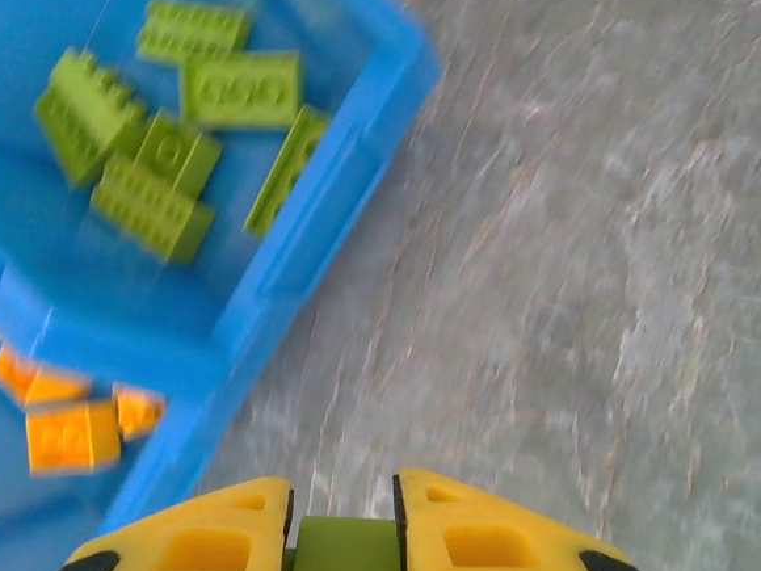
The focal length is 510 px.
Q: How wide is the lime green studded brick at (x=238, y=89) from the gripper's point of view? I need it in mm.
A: Roughly 37 mm.
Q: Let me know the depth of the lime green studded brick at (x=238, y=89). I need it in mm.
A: Roughly 252 mm.
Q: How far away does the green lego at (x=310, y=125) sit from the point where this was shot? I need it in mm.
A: Roughly 239 mm.
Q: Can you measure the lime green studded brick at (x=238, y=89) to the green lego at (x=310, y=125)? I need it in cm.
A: Roughly 4.5 cm.
